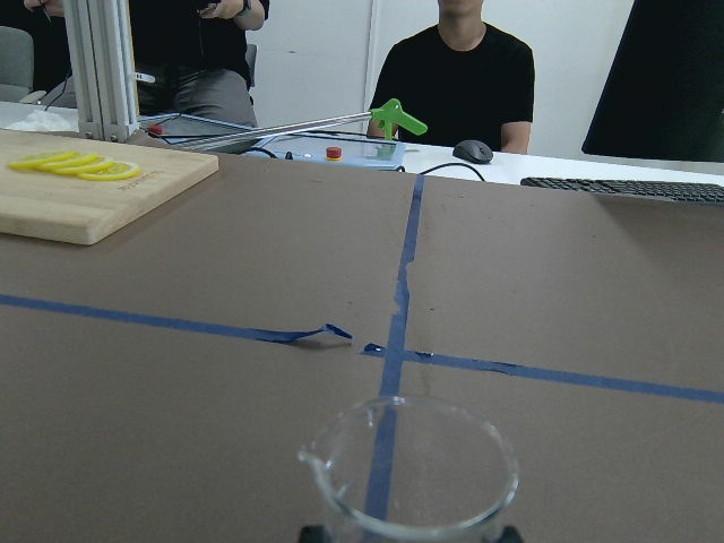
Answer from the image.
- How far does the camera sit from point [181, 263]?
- Maybe 387 millimetres.
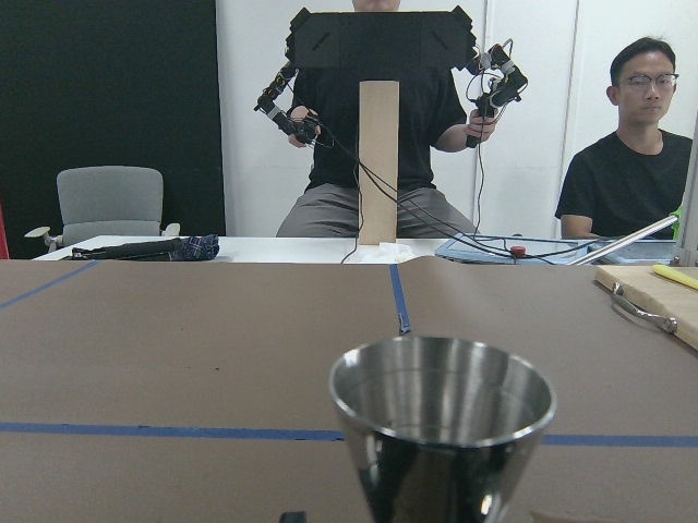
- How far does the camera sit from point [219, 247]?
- Maybe 1256 millimetres.
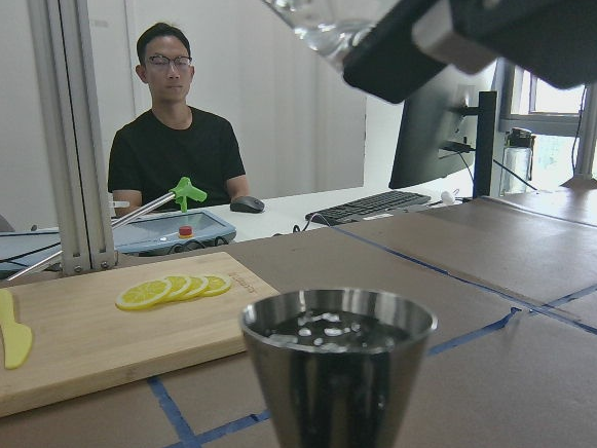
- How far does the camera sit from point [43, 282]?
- Maybe 554 millimetres.
